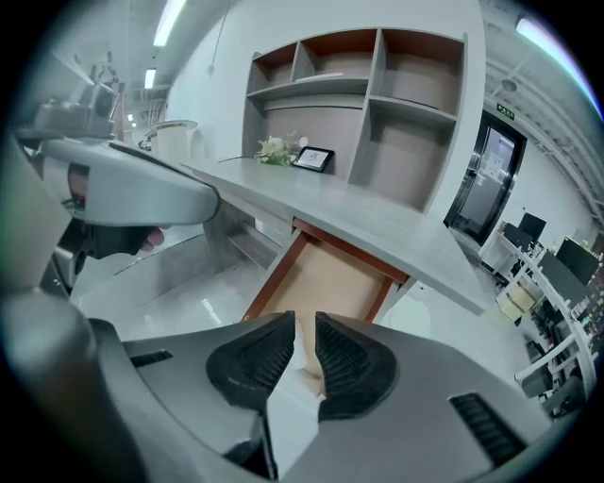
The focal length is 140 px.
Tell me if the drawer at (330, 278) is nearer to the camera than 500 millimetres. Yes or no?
Yes
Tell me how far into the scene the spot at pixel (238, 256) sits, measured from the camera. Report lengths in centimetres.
99.0 centimetres or so.
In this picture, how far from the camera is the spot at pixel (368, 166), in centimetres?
47.8 centimetres.
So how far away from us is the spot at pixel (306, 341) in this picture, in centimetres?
Close to 24.0 centimetres.
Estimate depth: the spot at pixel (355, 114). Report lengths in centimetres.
The depth is 41.6 centimetres.
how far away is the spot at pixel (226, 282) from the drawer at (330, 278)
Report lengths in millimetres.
~842 millimetres
